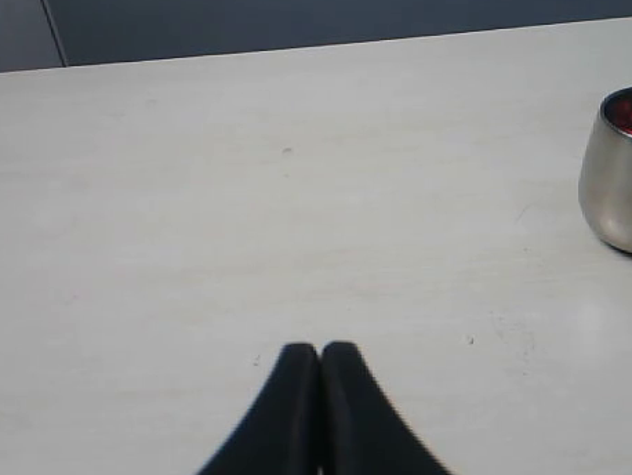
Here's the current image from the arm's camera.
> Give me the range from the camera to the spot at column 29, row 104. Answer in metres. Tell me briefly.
I'd say 0.642 metres.
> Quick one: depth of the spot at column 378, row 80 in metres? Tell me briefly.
0.629 metres or so.
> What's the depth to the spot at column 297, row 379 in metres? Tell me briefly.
Somewhere near 0.101 metres.
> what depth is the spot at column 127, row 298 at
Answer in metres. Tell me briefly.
That's 0.411 metres.
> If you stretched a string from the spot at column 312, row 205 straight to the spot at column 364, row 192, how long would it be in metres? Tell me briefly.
It comes to 0.039 metres.
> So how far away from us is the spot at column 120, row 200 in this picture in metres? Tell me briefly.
I'd say 0.499 metres.
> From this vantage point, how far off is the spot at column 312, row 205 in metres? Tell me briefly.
Looks like 0.477 metres.
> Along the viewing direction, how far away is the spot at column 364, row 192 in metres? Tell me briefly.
The depth is 0.485 metres.
